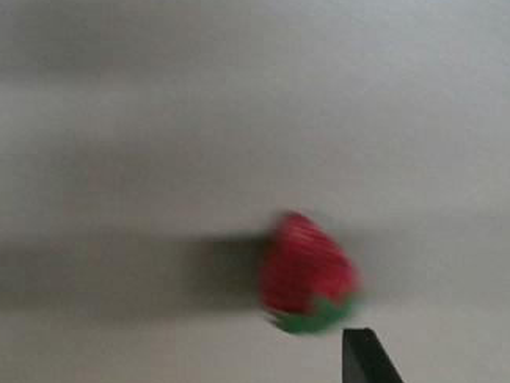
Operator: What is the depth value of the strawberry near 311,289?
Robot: 18.4 cm or so.
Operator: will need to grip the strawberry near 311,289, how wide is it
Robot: That'd be about 3.0 cm.
